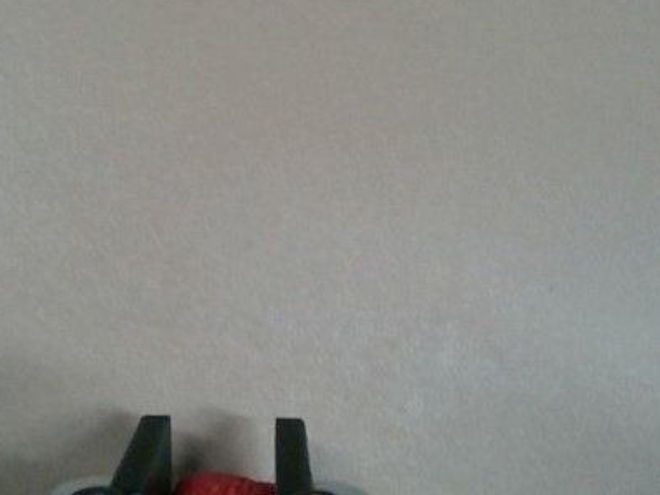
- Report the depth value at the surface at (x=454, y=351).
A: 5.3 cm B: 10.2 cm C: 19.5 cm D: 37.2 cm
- C
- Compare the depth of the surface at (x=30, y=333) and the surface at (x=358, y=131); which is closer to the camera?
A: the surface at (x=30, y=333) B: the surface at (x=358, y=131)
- A
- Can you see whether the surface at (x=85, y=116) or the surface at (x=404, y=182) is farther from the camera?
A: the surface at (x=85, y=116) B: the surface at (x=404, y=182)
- B
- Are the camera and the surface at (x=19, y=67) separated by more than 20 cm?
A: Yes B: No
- B
